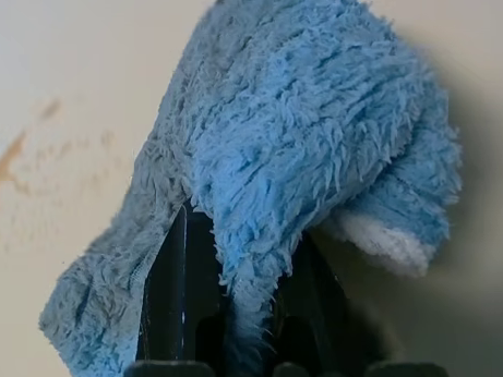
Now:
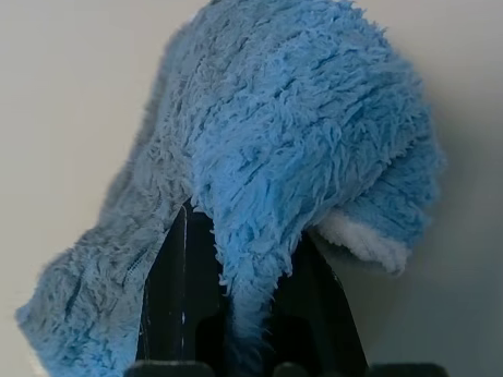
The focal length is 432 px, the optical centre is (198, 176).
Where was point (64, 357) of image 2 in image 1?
moved
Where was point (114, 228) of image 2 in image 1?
moved
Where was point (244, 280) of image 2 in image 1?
moved
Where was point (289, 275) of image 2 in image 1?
on the gripper
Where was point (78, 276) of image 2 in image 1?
moved
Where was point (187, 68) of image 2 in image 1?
moved
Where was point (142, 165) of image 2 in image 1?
moved
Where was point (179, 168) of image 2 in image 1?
moved
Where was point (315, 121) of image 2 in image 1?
moved
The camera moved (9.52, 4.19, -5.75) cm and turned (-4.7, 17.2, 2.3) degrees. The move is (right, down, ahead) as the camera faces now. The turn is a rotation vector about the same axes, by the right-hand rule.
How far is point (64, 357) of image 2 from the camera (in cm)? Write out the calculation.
In image 1: it moved, so can't triangulate
Depth ≈ 11.7 cm
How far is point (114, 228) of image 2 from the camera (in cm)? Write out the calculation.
In image 1: it moved, so can't triangulate
Depth ≈ 12.8 cm
